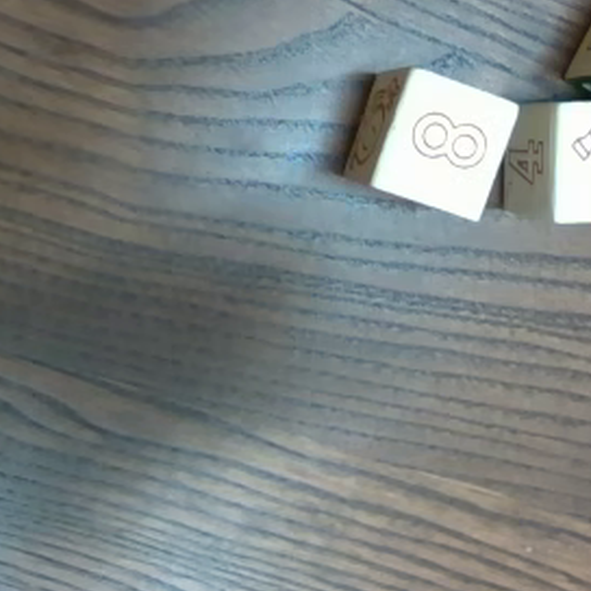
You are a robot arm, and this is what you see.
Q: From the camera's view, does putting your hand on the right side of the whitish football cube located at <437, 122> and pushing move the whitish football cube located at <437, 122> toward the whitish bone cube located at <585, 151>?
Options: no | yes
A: no
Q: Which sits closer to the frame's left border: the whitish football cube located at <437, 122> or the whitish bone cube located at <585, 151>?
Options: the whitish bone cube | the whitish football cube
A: the whitish football cube
